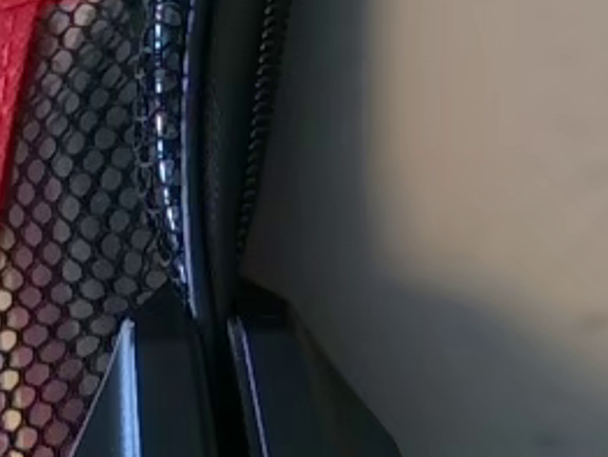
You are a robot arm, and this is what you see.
Q: Which has the larger distance to the camera, the spot at (8,61) or the spot at (458,40)?
A: the spot at (8,61)
Q: So how far is the spot at (458,40) from the spot at (451,346) in millimetres?
A: 43 millimeters
Q: distance the spot at (8,61) and the spot at (59,370)
Give it in millimetres.
A: 57 millimeters
Q: Depth of the spot at (451,346) from the viewer in millimetres?
A: 130 millimeters
Q: How much distance separates the camera from the spot at (358,309) in millimetres?
A: 138 millimeters
Q: i need the depth for the spot at (59,370)
Give it in millimetres.
A: 140 millimeters
